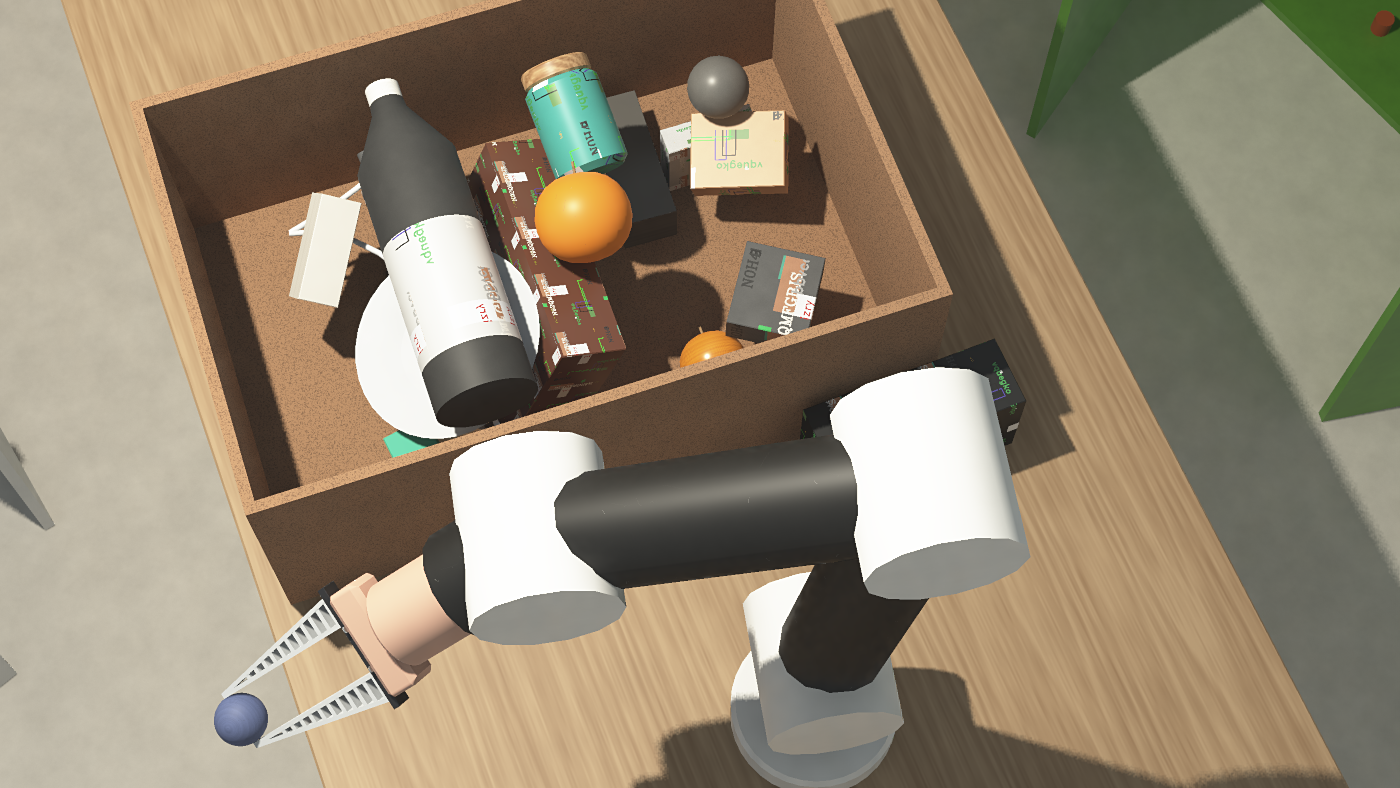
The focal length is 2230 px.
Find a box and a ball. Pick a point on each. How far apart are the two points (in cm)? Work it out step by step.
Box: at (739, 153), depth ≈ 204.3 cm
Ball: at (240, 719), depth ≈ 165.4 cm
Difference across the image ≈ 59.5 cm
Depth difference = 204.3 - 165.4 = 38.9 cm
Straight-line distance = √(difference across the image² + depth difference²) = √(59.5² + 38.9²) = 71.1 cm
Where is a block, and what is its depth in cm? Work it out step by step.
Position in the image: (325, 249)
Opposite edges: (313, 301), (337, 197)
Size in the image = √((337 - 313)² + (301 - 197)²) = 107 px
Real size ≈ 9.3 cm
Depth = focal length × real size / size in the image = 2230 × 9.3 / 107 = 193.8 cm
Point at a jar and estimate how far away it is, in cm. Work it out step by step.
Position in the image: (573, 116)
Opposite edges: (550, 59), (593, 171)
Size in the image = √((593 - 550)² + (171 - 59)²) = 120 px
Real size ≈ 10.4 cm
Depth = focal length × real size / size in the image = 2230 × 10.4 / 120 = 193.3 cm
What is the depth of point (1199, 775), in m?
1.904
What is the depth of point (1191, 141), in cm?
319.9
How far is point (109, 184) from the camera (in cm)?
316.2
